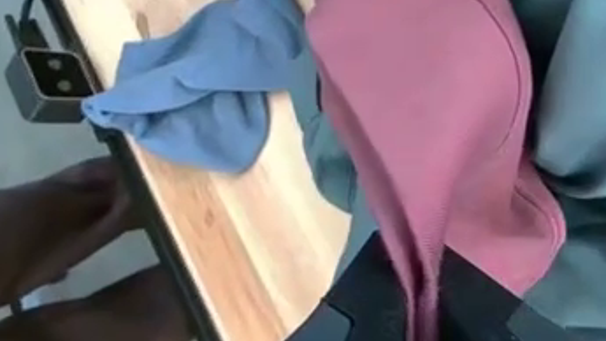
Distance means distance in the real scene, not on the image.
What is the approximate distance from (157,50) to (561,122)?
30.2 centimetres

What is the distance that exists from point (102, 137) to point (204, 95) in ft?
0.39

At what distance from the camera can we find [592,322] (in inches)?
6.81

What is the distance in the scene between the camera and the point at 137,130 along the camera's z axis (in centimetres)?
36.9

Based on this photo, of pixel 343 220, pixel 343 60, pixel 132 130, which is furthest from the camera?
pixel 132 130

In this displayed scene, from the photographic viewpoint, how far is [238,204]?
367 mm

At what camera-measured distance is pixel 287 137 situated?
1.127 feet

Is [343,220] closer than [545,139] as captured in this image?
No

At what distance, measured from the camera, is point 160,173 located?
0.40 metres

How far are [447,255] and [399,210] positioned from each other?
0.01 metres

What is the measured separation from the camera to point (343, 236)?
327 millimetres

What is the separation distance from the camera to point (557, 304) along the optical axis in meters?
0.18

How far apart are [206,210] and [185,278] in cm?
5.2

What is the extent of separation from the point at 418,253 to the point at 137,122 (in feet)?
1.01

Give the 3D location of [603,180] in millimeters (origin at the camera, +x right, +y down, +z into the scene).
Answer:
(78, 3, 141)

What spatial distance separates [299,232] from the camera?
13.52 inches

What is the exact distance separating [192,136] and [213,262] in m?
0.08

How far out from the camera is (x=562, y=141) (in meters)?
0.14

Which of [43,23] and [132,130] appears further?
[43,23]

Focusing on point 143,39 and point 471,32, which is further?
point 143,39

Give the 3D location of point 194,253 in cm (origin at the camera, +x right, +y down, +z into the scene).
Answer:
(-7.2, 5.5, 38.7)

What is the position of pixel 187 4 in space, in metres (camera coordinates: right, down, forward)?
(-0.076, -0.110, 0.380)

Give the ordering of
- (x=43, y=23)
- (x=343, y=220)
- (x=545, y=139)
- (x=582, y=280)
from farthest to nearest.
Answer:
(x=43, y=23) > (x=343, y=220) > (x=582, y=280) > (x=545, y=139)
